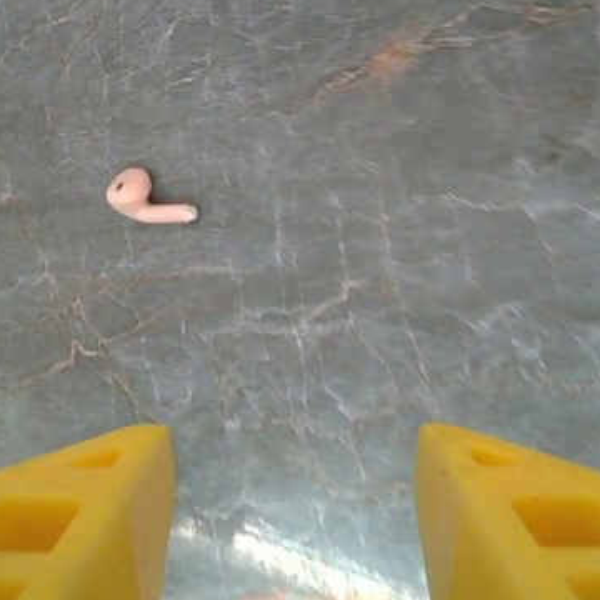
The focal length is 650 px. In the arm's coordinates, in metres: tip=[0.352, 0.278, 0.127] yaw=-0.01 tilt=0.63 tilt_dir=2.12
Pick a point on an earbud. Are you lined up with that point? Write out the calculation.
Earbud: at (127, 195)
Spot straight below the gripper: (427, 349)
Gap right in the picture ~ -0.097 m
Gap up in the picture ~ 0.049 m
Picture right, in the arm's axes = (cos(yaw), sin(yaw)) = (cos(-0.01), sin(-0.01)) = (1.000, -0.010)
Picture up, in the arm's axes = (-sin(yaw), cos(yaw)) = (0.010, 1.000)
Move = gap right * picture right + gap up * picture up = -0.097 * (1.000, -0.010) + 0.049 * (0.010, 1.000) = (-0.097, 0.050) m
Goal = tip + move = (0.352, 0.278) + (-0.097, 0.050) = (0.255, 0.328) m
Length of the move = sqrt((-0.097)**2 + 0.050**2) = 0.109 m
Lined up (within 0.02 m)? 0.109 >= 0.02, so no
